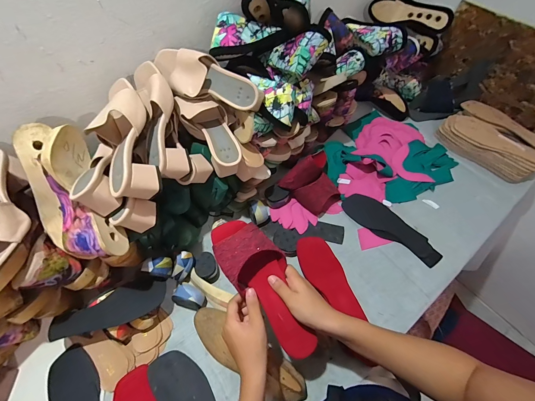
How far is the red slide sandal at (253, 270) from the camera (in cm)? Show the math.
Opposite edges: (217, 226), (315, 350)
True span ≈ 24.9 cm
Apparent span = √((315 − 217)² + (350 − 226)²) = 158 px
Focal length ≈ 270 px
Depth = focal length × true span / apparent span = 270 × 24.9 / 158 = 42.6 cm
